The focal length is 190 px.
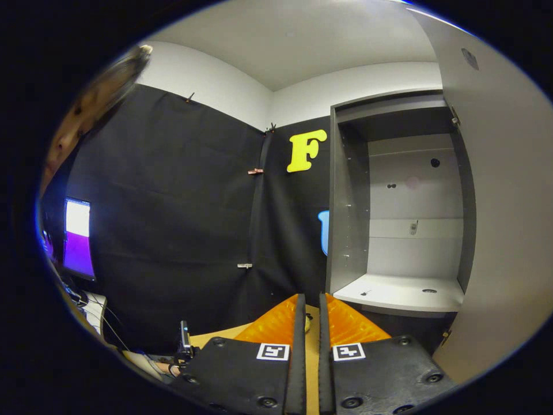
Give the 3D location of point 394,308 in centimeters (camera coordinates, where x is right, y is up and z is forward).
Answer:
(24.2, -25.1, 27.9)

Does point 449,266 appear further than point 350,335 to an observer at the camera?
Yes

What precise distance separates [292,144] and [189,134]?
0.643 metres

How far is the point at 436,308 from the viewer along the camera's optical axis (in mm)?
207

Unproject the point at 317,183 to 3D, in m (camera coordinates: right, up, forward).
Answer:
(0.210, 0.147, 0.938)

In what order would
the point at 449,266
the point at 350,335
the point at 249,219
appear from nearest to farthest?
the point at 350,335 < the point at 449,266 < the point at 249,219

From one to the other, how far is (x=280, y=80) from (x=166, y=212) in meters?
1.813

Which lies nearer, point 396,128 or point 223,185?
point 396,128

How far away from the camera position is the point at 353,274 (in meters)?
0.496

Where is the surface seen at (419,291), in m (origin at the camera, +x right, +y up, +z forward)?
(0.349, -0.248, 0.316)

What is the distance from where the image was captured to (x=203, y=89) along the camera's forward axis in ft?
3.729

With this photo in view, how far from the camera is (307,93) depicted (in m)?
1.364

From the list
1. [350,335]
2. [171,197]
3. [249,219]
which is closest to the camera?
[350,335]

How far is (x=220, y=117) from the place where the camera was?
104.5 centimetres

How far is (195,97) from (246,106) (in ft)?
1.685

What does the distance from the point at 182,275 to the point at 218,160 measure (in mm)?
760

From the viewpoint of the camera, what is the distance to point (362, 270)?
55.3cm

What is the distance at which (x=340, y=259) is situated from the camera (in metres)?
0.433

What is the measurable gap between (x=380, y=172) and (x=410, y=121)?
0.264 metres

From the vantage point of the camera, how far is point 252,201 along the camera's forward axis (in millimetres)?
1184

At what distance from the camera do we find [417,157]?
0.495m

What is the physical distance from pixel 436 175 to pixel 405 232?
258 millimetres
